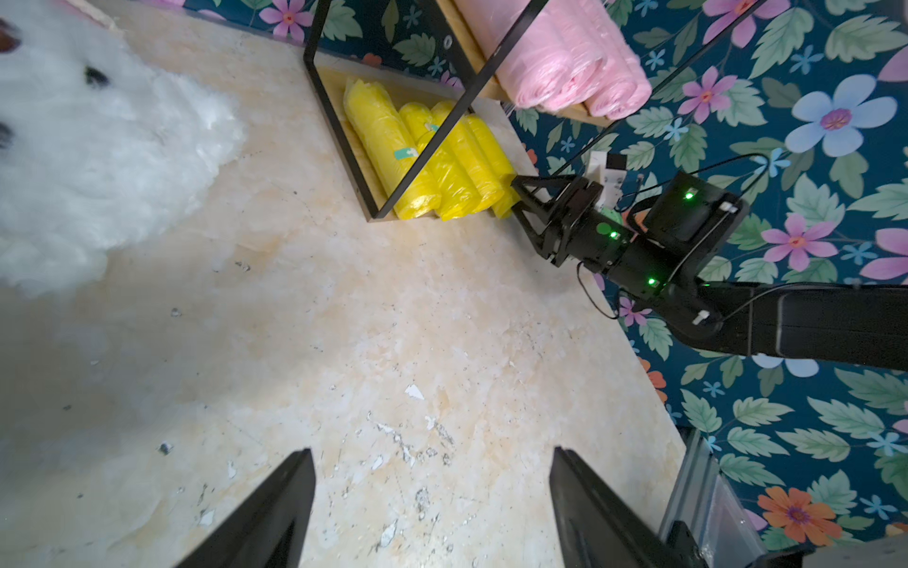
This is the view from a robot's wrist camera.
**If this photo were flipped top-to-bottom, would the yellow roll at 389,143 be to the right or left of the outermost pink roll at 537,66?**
Left

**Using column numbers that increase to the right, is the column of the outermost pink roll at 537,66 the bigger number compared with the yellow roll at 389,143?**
Yes

